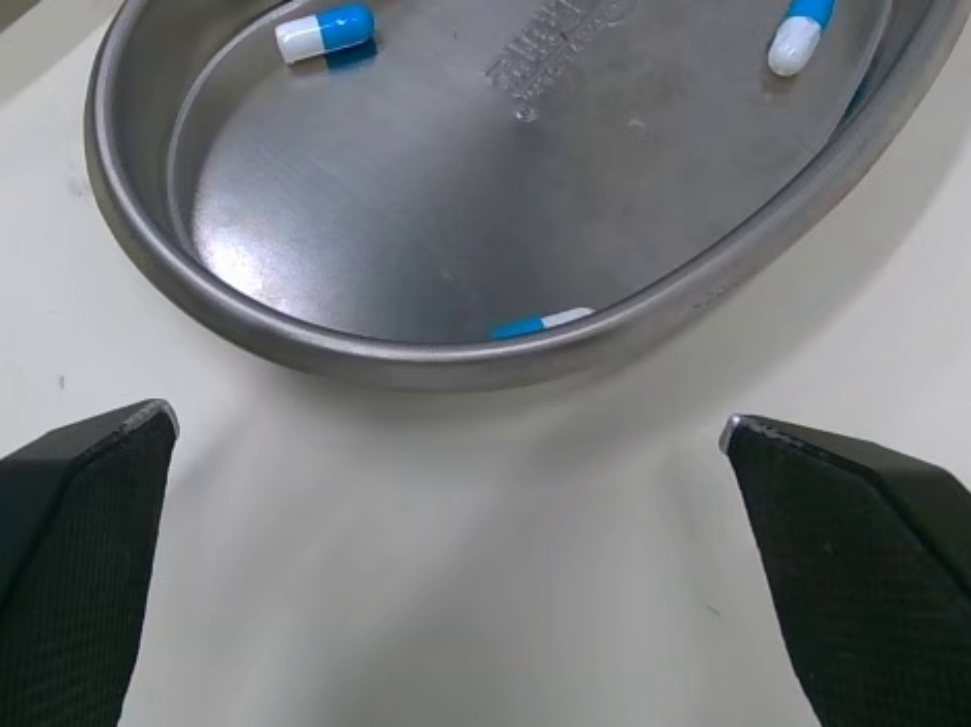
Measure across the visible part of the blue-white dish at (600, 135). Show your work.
Real span ~ 12.0 cm
Endpoints: (85, 135), (893, 135)
Span in the image = 893 - 85 = 808 px
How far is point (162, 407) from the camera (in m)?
0.099
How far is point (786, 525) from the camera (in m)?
0.089
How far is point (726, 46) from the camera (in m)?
0.151
